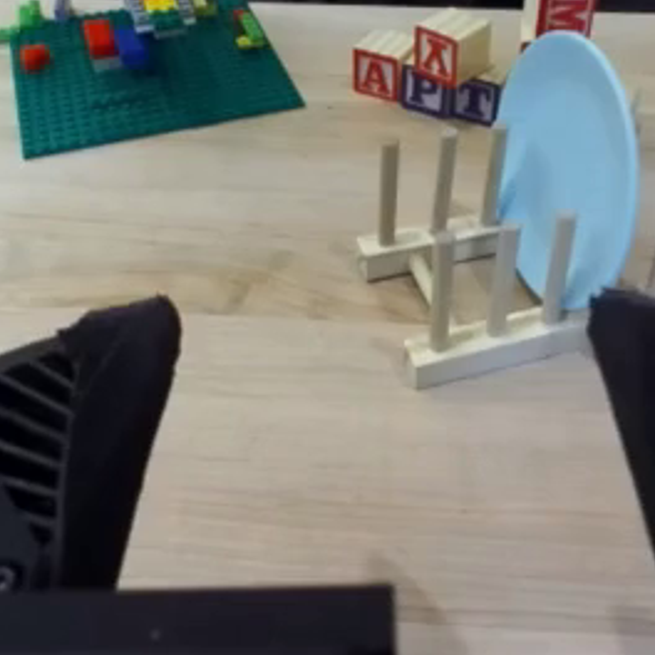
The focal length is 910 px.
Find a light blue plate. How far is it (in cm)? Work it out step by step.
Location: (569, 172)
Opposite edges: (565, 33), (572, 308)
Size in the image = √((572 - 565)² + (308 - 33)²) = 275 px
Physical size ≈ 11.0 cm
Depth = focal length × physical size / size in the image = 910 × 11.0 / 275 = 36.4 cm
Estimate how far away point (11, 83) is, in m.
0.562
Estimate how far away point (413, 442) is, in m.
0.353
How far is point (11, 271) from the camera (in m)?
0.428
